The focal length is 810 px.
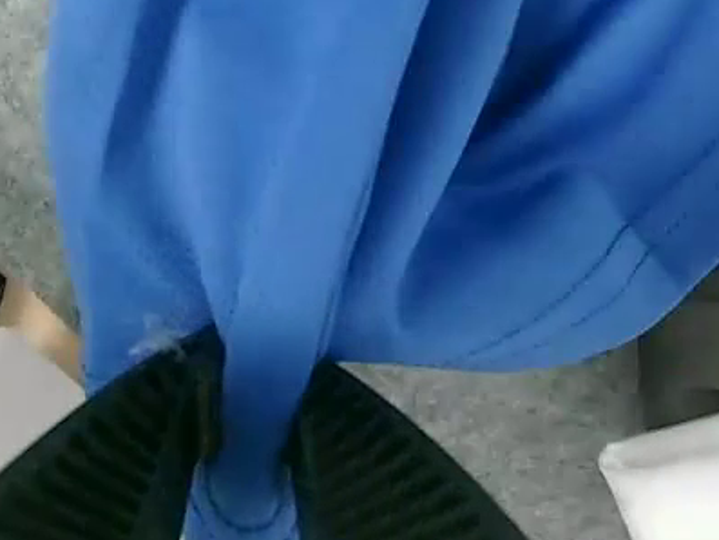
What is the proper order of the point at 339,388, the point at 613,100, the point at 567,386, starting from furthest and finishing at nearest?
the point at 567,386
the point at 613,100
the point at 339,388

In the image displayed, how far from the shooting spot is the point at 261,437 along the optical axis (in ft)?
0.432

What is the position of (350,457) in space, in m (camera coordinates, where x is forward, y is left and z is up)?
(0.107, 0.001, -0.024)

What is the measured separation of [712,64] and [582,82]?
27 mm

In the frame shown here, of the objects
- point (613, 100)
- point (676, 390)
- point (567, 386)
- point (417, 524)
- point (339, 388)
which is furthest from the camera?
point (567, 386)

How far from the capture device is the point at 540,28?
0.161 m

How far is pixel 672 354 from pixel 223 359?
11.5 cm

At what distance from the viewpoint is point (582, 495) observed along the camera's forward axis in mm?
252

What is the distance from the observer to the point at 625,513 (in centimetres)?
19.9

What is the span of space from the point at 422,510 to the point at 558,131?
0.094 metres

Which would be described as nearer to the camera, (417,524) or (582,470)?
(417,524)

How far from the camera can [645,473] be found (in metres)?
0.193

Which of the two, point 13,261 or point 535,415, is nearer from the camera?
point 13,261

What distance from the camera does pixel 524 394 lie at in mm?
233

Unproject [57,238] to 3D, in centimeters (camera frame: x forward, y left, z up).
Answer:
(20.3, 7.7, 0.8)

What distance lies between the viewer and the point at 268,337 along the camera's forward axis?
0.127 m

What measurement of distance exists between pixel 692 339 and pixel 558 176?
2.24 inches

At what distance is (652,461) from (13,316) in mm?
164

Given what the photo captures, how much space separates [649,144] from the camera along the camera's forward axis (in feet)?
0.552

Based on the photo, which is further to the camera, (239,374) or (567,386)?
(567,386)

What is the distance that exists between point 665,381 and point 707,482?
0.023m

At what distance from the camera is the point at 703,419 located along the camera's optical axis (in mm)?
198

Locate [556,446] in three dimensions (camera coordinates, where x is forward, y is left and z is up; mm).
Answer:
(243, -56, -50)
